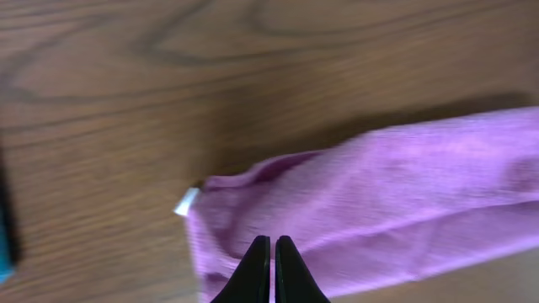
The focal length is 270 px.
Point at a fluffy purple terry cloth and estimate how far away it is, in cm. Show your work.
Pixel: (402, 205)
Endpoints: (356, 137), (386, 285)
Size in the image = sqrt((386 - 356)^2 + (285 - 137)^2) = 151 px
Actual size: about 10.8 cm
Depth = focal length * actual size / size in the image = 270 * 10.8 / 151 = 19.3 cm
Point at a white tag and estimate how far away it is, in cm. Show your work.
Pixel: (191, 192)
Endpoints: (179, 215), (194, 188)
Size in the image = sqrt((194 - 179)^2 + (215 - 188)^2) = 31 px
Actual size: about 2.2 cm
Depth = focal length * actual size / size in the image = 270 * 2.2 / 31 = 19.2 cm
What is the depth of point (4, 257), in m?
0.18
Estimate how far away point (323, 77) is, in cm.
23.1
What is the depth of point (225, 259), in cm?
16.9
